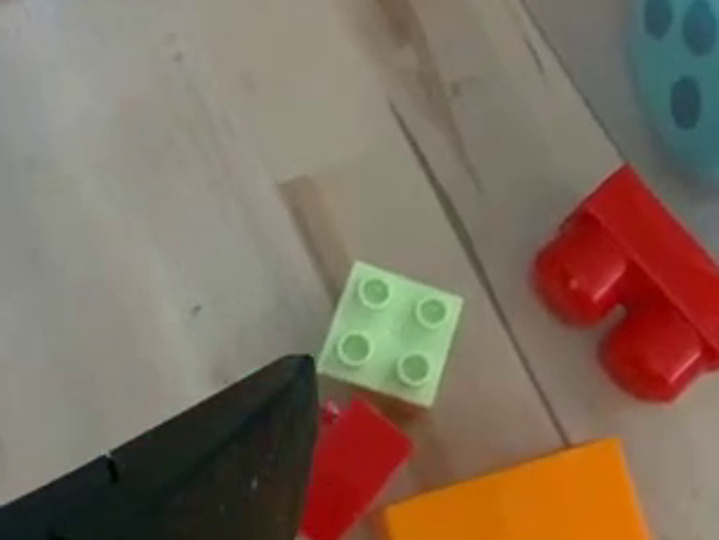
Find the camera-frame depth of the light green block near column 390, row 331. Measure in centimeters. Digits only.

20.4

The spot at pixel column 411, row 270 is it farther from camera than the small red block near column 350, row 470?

Yep

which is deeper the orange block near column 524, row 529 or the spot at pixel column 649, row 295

spot at pixel column 649, row 295

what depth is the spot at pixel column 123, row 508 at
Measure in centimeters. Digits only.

6.9

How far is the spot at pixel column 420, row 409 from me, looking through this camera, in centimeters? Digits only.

20.5

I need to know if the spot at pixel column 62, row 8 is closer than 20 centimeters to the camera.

Nope

